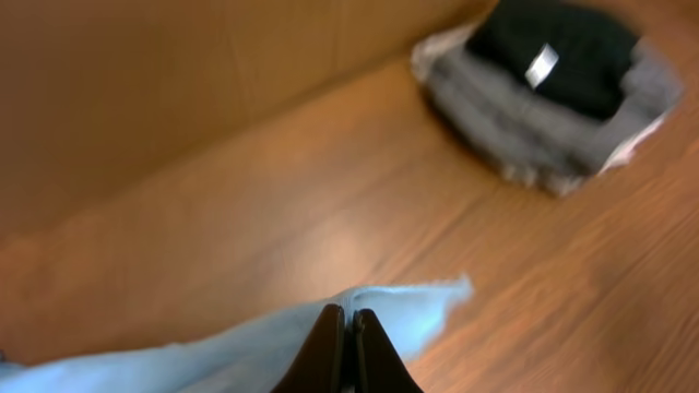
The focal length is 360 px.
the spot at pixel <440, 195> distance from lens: 49.5 cm
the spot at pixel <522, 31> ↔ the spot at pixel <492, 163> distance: 17.9 cm
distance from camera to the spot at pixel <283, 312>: 41.4 cm
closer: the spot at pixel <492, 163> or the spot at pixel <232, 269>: The spot at pixel <232, 269>
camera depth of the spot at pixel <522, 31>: 45.9 cm
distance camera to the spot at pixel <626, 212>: 52.2 cm
